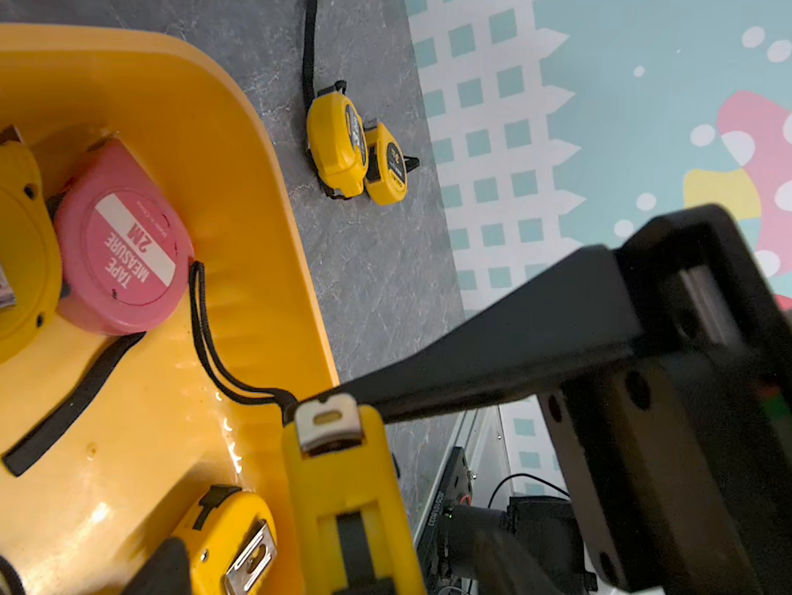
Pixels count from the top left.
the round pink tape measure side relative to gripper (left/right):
left
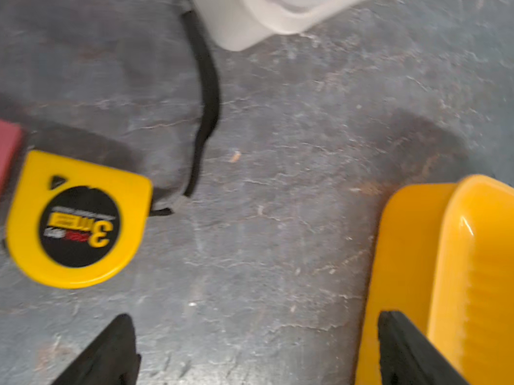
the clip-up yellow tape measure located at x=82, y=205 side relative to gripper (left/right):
left
